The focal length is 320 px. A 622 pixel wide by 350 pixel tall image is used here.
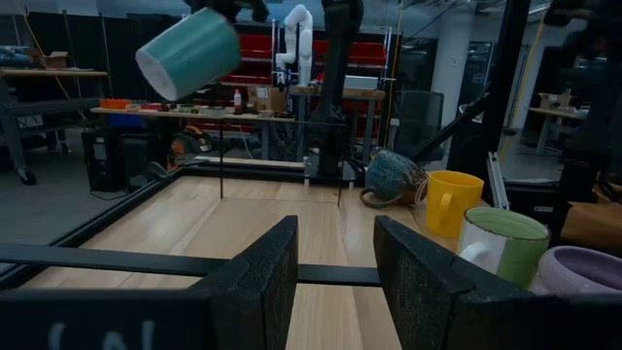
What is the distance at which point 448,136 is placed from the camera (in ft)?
2.404

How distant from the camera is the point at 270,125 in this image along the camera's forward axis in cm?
305.5

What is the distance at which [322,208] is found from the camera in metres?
0.607

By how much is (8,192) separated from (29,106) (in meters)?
0.931

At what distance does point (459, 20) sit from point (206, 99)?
3.323 m

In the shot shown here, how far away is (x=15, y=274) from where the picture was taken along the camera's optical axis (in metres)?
0.354

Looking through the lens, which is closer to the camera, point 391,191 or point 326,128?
point 391,191

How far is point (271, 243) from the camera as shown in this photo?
0.269 feet

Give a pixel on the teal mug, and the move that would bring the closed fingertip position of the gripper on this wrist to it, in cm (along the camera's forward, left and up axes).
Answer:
(190, 53), offset (32.4, 18.1, 19.1)

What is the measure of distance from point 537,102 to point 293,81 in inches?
150.65

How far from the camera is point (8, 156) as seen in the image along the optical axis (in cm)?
353.9

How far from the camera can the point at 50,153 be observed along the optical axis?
4.214 metres

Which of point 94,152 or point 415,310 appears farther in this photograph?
point 94,152

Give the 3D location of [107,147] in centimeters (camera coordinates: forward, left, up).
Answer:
(300.1, 198.3, 29.5)

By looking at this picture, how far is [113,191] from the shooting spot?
3.141 metres

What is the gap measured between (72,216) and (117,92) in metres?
1.997

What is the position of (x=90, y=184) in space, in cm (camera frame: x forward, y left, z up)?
(312.8, 223.5, -6.3)

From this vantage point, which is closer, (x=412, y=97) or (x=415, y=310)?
(x=415, y=310)
